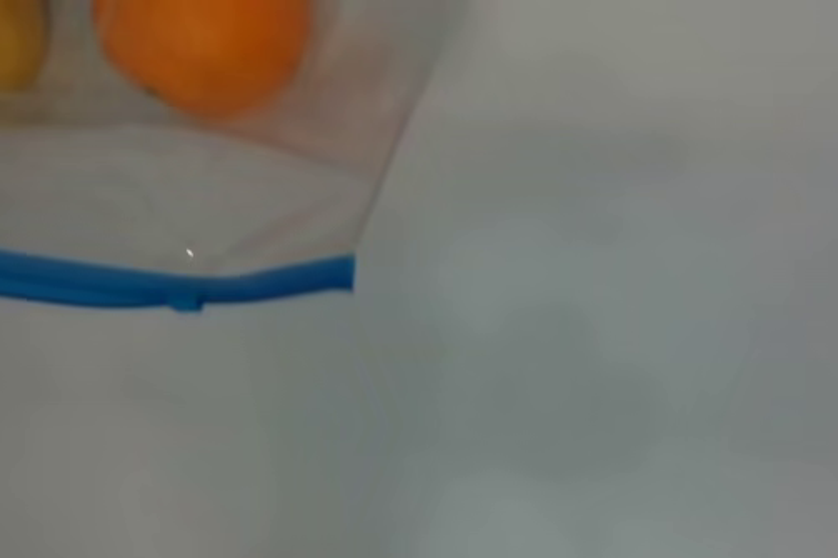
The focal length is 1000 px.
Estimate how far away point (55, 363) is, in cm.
40.6
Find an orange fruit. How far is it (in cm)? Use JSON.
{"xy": [214, 59], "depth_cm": 34.4}
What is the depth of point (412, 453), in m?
0.356
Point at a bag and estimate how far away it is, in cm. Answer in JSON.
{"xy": [129, 154], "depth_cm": 39.6}
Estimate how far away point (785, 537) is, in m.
0.315
